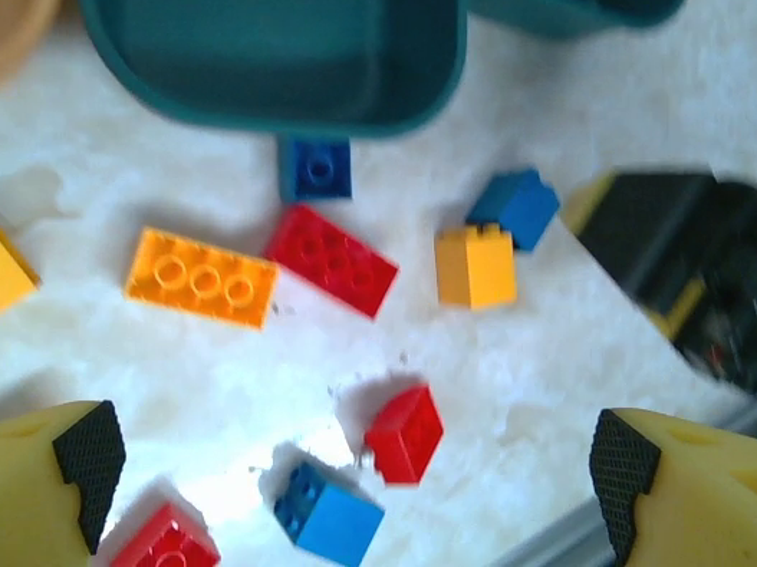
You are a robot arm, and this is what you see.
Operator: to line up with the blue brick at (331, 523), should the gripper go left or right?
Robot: left
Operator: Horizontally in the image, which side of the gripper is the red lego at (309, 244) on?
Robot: left
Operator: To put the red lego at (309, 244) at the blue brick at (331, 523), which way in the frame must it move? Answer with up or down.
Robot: down
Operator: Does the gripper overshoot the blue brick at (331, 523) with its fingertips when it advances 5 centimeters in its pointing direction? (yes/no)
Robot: no
